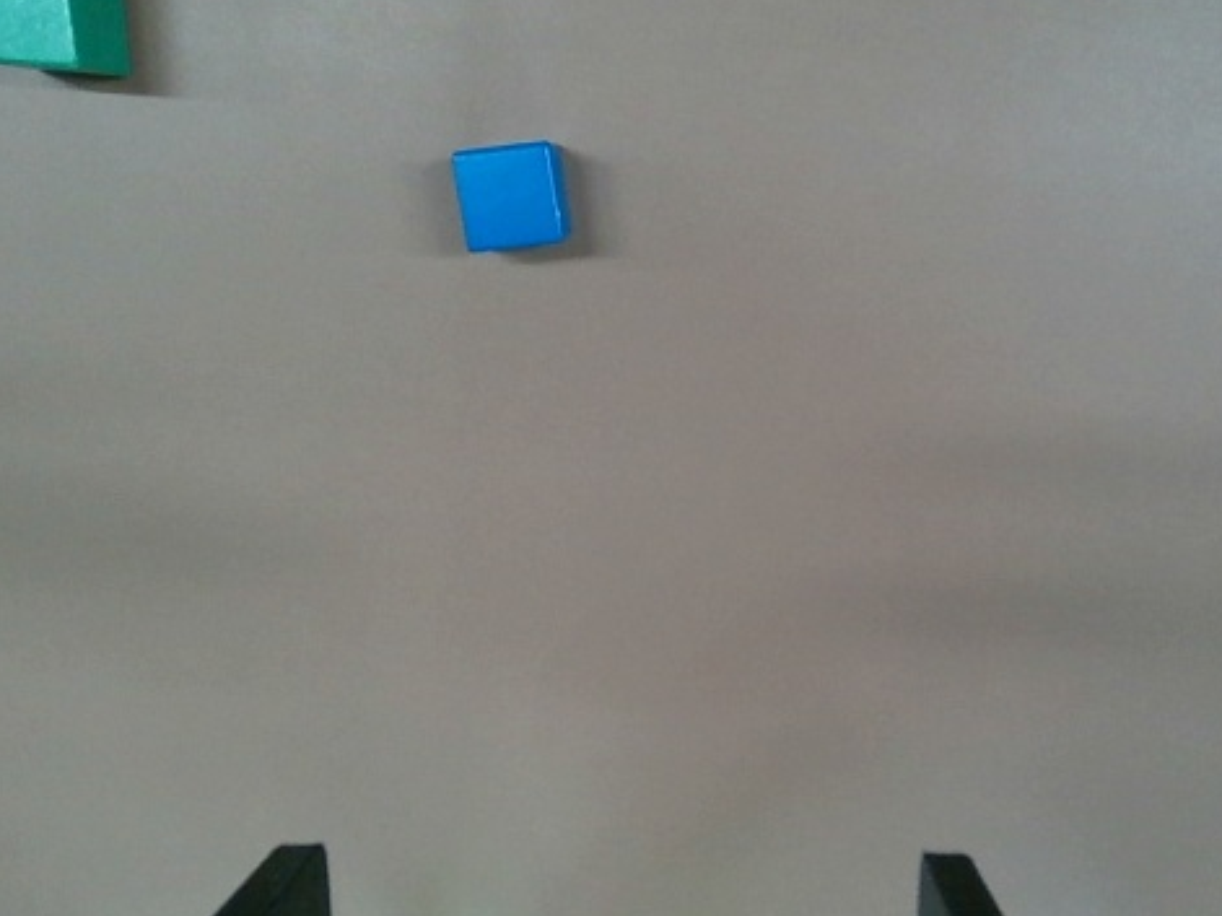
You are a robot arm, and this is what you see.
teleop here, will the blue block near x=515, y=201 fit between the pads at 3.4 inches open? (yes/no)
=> yes
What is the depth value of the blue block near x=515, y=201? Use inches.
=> 19.8 inches
